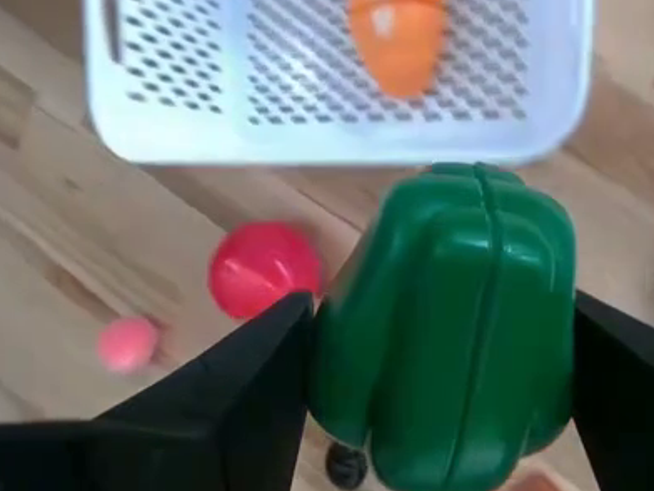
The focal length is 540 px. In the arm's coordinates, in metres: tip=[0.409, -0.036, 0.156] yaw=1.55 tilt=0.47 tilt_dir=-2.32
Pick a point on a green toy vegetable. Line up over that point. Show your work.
Green toy vegetable: at (446, 329)
Going straight down, the gripper lands at: (441, 311)
Offset right in the image ≈ 0.008 m
Offset up in the image ≈ 0.003 m
Image right, in the arm's axes = (cos(yaw), sin(yaw)) = (cos(1.55), sin(1.55)) = (0.021, 1.000)
Image up, in the arm's axes = (-sin(yaw), cos(yaw)) = (-1.000, 0.021)
Move = offset right × image right + offset up × image up = 0.008 × (0.021, 1.000) + 0.003 × (-1.000, 0.021) = (-0.003, 0.008) m
Goal = tip + move = (0.409, -0.036) + (-0.003, 0.008) = (0.406, -0.028) m
Distance to move = √((-0.003)² + 0.008²) = 0.009 m
Lined up already (within 0.02 m)? 0.009 < 0.02, so yes
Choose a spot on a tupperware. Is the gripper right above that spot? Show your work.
Tupperware: at (332, 132)
Going straight down, the gripper lands at: (441, 311)
Offset right in the image ≈ -0.099 m
Offset up in the image ≈ 0.054 m
Image right, in the arm's axes = (cos(yaw), sin(yaw)) = (cos(1.55), sin(1.55)) = (0.021, 1.000)
Image up, in the arm's axes = (-sin(yaw), cos(yaw)) = (-1.000, 0.021)
Move = offset right × image right + offset up × image up = -0.099 × (0.021, 1.000) + 0.054 × (-1.000, 0.021) = (-0.056, -0.098) m
Goal = tip + move = (0.409, -0.036) + (-0.056, -0.098) = (0.353, -0.134) m
Distance to move = √((-0.056)² + (-0.098)²) = 0.113 m
Lined up (within 0.02 m)? 0.113 ≥ 0.02, so no
